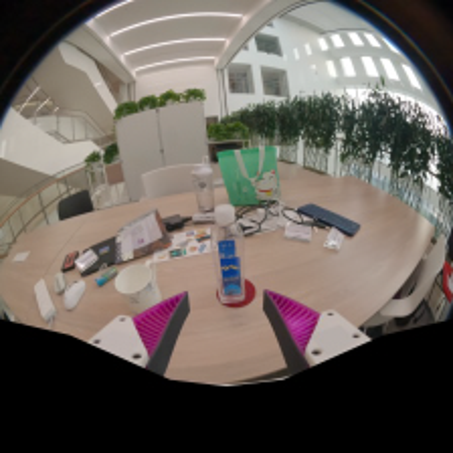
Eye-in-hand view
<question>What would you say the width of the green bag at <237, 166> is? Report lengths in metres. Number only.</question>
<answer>0.234</answer>
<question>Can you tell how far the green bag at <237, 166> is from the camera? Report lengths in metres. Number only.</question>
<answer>0.724</answer>
